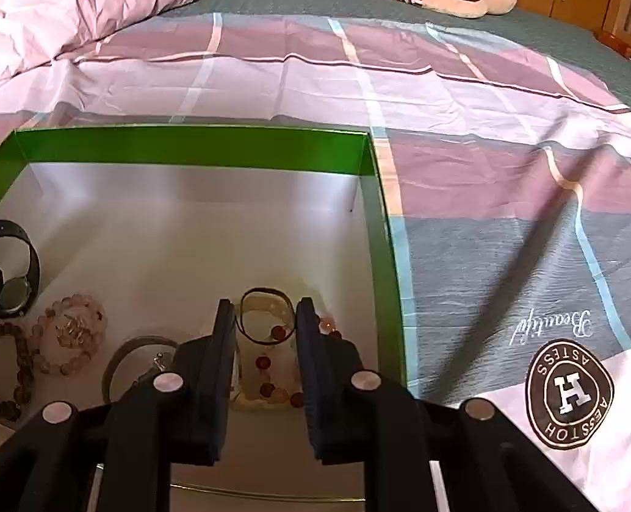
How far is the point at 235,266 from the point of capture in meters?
0.246

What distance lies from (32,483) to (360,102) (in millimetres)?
419

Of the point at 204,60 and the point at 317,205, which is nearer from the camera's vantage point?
the point at 317,205

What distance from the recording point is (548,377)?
0.688 feet

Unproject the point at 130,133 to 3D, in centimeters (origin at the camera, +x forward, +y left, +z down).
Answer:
(22.2, 12.4, -8.2)

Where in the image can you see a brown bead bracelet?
[0,373]

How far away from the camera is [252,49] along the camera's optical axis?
47.1 centimetres

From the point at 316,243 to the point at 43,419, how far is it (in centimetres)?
21.7

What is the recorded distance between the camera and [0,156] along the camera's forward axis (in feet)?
0.659

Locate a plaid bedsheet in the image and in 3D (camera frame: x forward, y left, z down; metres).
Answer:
(519, 209), at (0.303, -0.185, -0.037)

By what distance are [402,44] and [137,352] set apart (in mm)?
556

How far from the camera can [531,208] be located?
1.003 feet

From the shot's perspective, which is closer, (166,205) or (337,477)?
(337,477)

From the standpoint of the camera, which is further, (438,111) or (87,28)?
(87,28)

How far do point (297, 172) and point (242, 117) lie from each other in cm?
14.6

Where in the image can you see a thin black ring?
[266, 300]

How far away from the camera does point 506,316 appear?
8.71 inches

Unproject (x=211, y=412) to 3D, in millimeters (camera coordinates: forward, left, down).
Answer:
(74, 21, 34)

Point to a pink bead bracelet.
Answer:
[73,334]

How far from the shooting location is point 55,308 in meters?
0.206

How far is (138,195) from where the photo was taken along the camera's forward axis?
0.872ft
